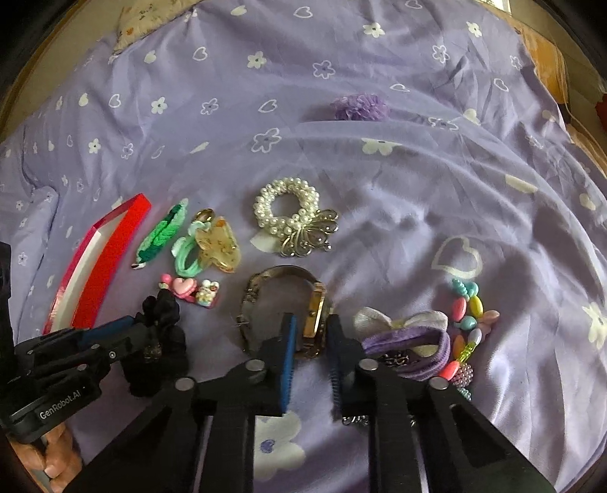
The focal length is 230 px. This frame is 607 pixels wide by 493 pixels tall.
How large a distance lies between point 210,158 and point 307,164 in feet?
0.527

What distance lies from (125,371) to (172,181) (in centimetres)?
27.9

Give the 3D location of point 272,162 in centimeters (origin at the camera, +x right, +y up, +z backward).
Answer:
(-4.0, 10.8, -24.0)

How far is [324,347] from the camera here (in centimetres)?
11.8

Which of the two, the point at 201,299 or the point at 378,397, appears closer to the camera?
the point at 378,397

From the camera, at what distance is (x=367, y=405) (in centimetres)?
6.5

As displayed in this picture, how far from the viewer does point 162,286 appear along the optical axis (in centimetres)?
16.5

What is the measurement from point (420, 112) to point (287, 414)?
38.8cm

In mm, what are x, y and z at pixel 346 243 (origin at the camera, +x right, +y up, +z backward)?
(27, 11, -159)

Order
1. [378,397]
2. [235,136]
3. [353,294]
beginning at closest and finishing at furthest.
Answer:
1. [378,397]
2. [353,294]
3. [235,136]

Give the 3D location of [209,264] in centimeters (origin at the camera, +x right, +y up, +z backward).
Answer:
(-7.8, -0.4, -17.3)

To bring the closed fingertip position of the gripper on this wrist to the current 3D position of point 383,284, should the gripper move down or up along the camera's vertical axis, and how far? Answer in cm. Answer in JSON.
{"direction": "up", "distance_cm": 2.2}

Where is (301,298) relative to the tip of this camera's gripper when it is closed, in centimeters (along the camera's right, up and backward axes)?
(-0.5, 1.3, -1.3)

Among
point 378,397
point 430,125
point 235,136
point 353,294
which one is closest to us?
point 378,397

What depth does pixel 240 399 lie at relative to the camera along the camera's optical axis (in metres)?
0.061

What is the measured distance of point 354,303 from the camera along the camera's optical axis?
0.130m

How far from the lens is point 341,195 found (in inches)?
7.23

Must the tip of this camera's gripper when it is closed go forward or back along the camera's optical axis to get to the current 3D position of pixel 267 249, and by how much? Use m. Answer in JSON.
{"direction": "forward", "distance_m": 0.048}

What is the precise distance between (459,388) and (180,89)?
632 mm

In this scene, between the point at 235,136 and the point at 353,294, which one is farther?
the point at 235,136

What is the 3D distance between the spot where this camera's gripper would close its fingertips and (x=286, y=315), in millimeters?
19

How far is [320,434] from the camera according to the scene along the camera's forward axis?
9.2 cm

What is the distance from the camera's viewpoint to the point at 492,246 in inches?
4.66

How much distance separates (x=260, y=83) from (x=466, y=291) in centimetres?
48.5

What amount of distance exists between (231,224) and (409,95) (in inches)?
14.69

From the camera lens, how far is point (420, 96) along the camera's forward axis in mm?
305

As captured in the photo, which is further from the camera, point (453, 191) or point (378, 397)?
point (453, 191)
